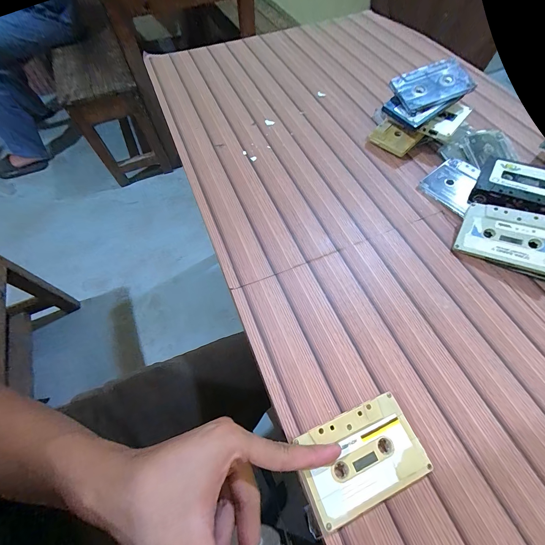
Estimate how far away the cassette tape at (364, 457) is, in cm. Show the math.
Edges: (305, 493), (413, 431)
Real span ≈ 10.5 cm
Span in pixels = √((413 - 305)² + (493 - 431)²) = 125 px
Focal length ≈ 260 px
Distance from the camera = focal length × real span / span in pixels = 260 × 10.5 / 125 = 21.8 cm
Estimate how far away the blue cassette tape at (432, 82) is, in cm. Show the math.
Edges: (397, 97), (468, 72)
Real span ≈ 10.9 cm
Span in pixels = √((468 - 397)² + (97 - 72)²) = 75 px
Distance from the camera = focal length × real span / span in pixels = 260 × 10.9 / 75 = 37.8 cm
